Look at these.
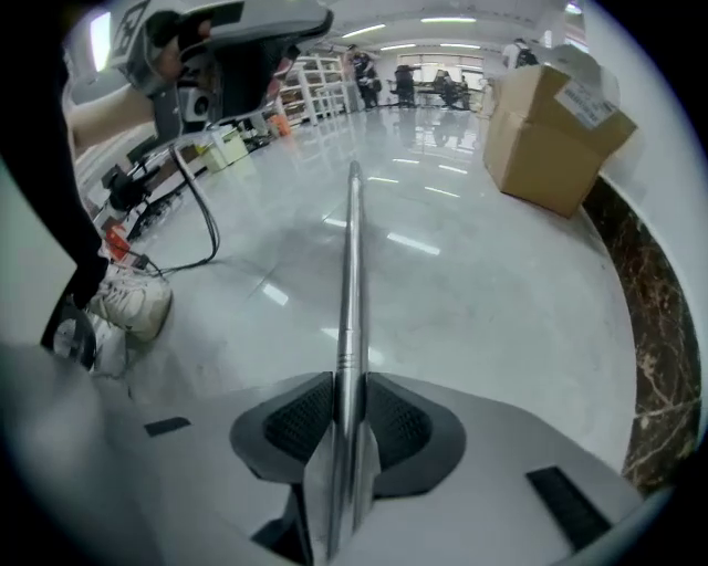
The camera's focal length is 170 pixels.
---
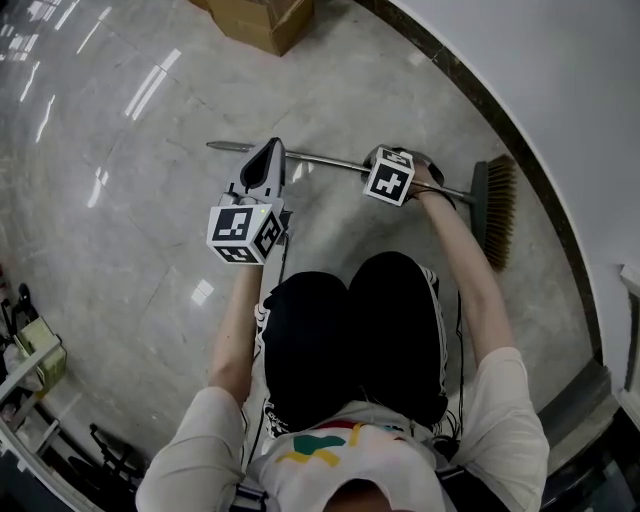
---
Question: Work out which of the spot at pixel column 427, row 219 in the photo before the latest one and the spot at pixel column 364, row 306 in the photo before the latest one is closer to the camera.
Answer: Between the spot at pixel column 427, row 219 in the photo before the latest one and the spot at pixel column 364, row 306 in the photo before the latest one, the one that comes first in depth is the spot at pixel column 364, row 306 in the photo before the latest one.

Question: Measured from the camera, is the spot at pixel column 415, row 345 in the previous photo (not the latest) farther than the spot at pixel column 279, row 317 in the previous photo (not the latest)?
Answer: nope

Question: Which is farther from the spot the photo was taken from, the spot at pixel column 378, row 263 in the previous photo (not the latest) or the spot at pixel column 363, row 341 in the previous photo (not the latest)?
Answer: Between the spot at pixel column 378, row 263 in the previous photo (not the latest) and the spot at pixel column 363, row 341 in the previous photo (not the latest), the object deeper in the scene is the spot at pixel column 378, row 263 in the previous photo (not the latest).

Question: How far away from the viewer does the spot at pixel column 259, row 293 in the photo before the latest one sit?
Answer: The distance from the camera to the spot at pixel column 259, row 293 in the photo before the latest one is 14.8 cm.

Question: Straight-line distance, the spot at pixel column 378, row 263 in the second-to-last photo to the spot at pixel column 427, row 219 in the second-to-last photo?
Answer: Between the spot at pixel column 378, row 263 in the second-to-last photo and the spot at pixel column 427, row 219 in the second-to-last photo, the distance is 8.2 cm.

